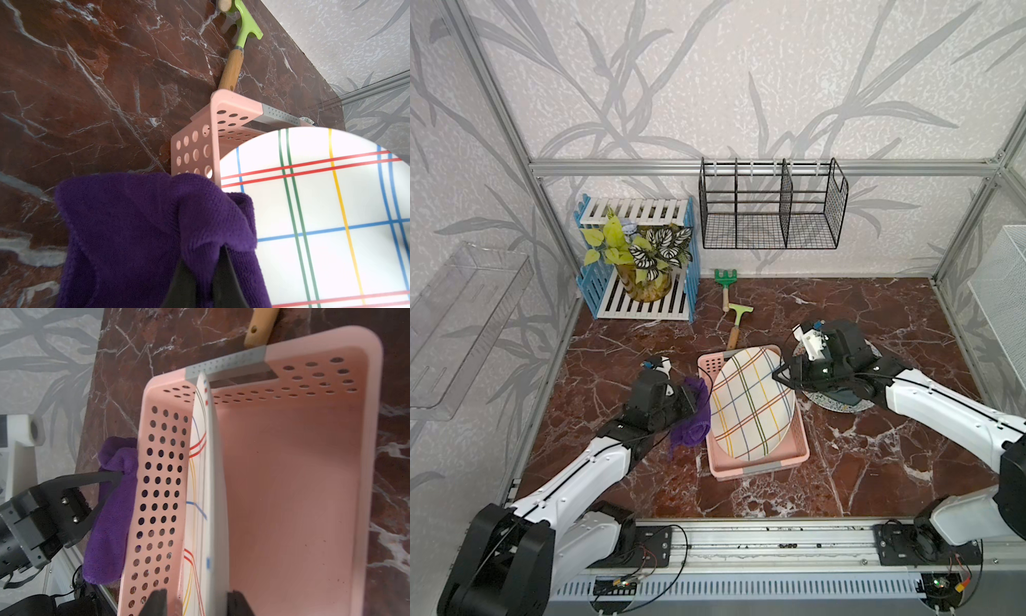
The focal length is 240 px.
Advance the TCP 9 in along its approach direction: would it remain short of the pink perforated basket @ (303, 472)?
Answer: No.
Find the distance between the purple cloth @ (113, 515) and the camera.
Answer: 9.6 in.
Compared with the jaws, is the purple cloth @ (113, 515) on the left or the right?
Answer: Left.
